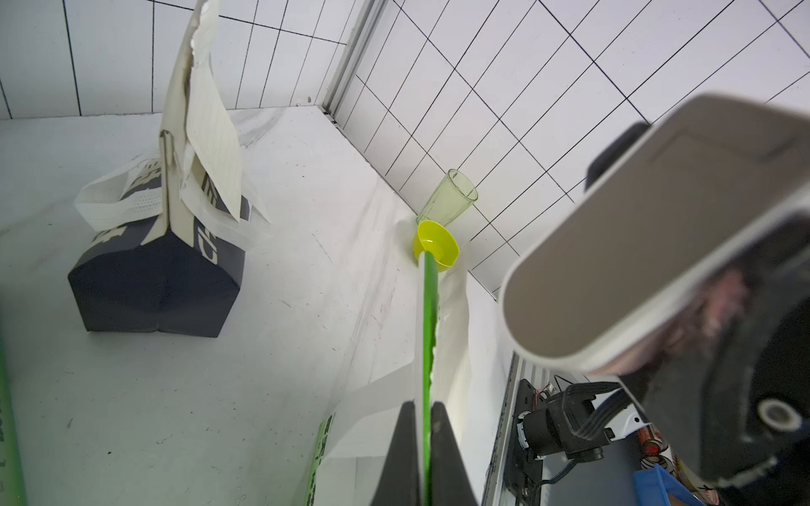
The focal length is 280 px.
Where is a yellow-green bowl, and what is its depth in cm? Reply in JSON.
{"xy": [434, 239], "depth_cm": 63.7}
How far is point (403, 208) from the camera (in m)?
0.67
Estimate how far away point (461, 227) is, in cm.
73.6
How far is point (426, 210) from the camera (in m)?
0.62
